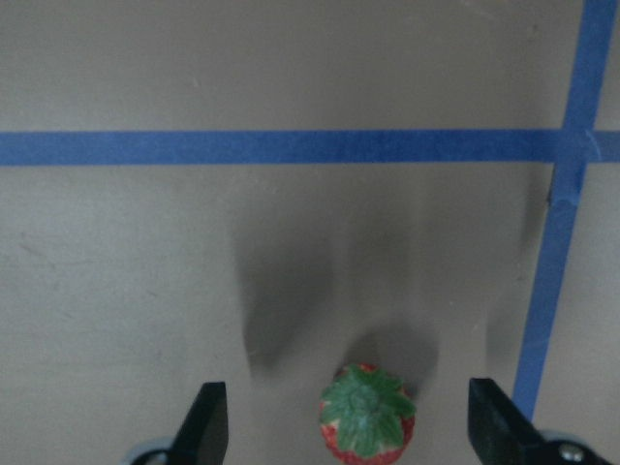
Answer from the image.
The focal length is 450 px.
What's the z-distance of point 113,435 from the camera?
179 mm

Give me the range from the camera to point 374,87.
140 mm

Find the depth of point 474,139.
147 mm

